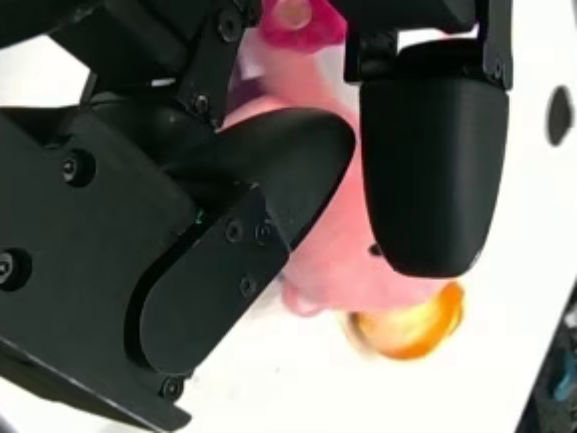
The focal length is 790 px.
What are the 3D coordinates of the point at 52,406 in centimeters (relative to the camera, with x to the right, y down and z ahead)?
(-9.4, 7.6, 35.2)

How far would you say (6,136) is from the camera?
0.276ft

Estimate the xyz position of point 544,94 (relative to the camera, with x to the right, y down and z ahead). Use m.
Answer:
(0.235, -0.111, 0.700)

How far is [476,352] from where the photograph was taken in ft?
2.23

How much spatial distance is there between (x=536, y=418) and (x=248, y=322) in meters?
1.19

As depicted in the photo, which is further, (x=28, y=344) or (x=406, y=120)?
(x=406, y=120)

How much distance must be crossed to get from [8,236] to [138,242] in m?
0.02

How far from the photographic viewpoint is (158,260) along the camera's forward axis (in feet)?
0.33

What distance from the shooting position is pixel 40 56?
31.1cm

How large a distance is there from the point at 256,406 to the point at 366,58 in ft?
1.12

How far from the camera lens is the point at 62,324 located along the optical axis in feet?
0.30

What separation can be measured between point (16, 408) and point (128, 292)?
0.26 metres

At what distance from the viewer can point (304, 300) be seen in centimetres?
39.9

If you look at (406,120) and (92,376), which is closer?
(92,376)

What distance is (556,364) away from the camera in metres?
1.45

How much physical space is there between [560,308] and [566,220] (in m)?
0.10

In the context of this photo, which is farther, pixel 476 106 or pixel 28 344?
pixel 476 106

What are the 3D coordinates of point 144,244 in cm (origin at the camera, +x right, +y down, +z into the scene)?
(-1.7, 0.3, 10.0)

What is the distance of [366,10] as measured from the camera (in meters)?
0.13

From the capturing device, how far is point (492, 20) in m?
0.14
